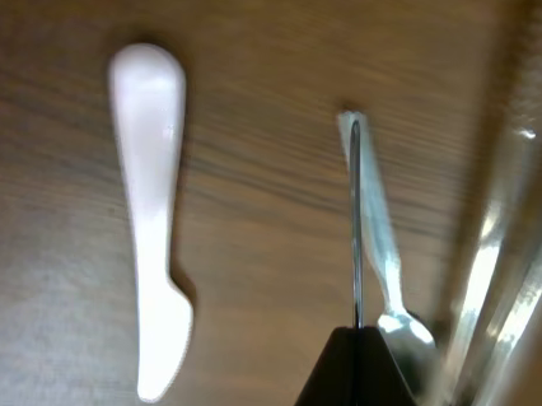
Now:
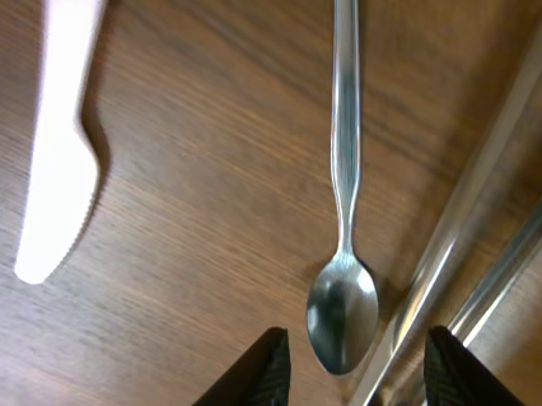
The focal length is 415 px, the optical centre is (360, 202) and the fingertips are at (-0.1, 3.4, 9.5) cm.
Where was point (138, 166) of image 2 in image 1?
[220, 294]
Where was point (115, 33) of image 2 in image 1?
[183, 210]
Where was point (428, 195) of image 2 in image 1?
[446, 254]
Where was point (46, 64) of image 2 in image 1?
[137, 250]
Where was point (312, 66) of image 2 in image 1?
[341, 193]
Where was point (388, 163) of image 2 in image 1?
[413, 242]
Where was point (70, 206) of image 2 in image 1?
[172, 337]
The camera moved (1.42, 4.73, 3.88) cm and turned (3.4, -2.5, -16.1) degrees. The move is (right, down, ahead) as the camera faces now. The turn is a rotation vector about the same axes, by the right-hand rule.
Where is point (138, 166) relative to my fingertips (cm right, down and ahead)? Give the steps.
In image 1: (220, 294)
Lens distortion: small
With the camera's turn undone = (220, 294) rotated by (-3.4, 2.5, 16.1) degrees = (215, 278)
Shift in y = 278 - 166 = 112 px
Pixels from centre = 278 - 202 = 76 px
Depth = (focal length * move down - pixels from centre * move ahead) / shift = (415 * 4.73 - 76 * 3.88) / 112 = (1962.95 - 294.88) / 112 = 1668.07 / 112 = 14.9 cm
Right of the camera = (x - centre x) * depth / focal length = (138 - 360) * 14.9 / 415 = -8.0 cm
Down from the camera = (y - centre y) * depth / focal length = (166 - 202) * 14.9 / 415 = -1.3 cm
Offset = (right, down, depth) - fingertips = (-8.0, -1.3, 14.9) - (-0.1, 3.4, 9.5) = (-7.9, -4.7, 5.4) cm
Between the fingers? no
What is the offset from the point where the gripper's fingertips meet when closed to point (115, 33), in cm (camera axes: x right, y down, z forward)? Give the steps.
In image 1: (183, 210)
Lens distortion: small
With the camera's turn undone = (183, 210) rotated by (-3.4, 2.5, 16.1) degrees = (205, 188)
Shift in y = 188 - 33 = 155 px
Pixels from centre = 188 - 202 = -14 px
Depth = (focal length * move down - pixels from centre * move ahead) / shift = (415 * 4.73 - (-14) * 3.88) / 155 = (1962.95 - (-54.32)) / 155 = 2017.27 / 155 = 13.0 cm
Right of the camera ~ -7.8 cm
Down from the camera ~ -5.4 cm
Offset = (right, down, depth) - fingertips = (-7.8, -5.4, 13.0) - (-0.1, 3.4, 9.5) = (-7.7, -8.8, 3.5) cm
Between the fingers? no
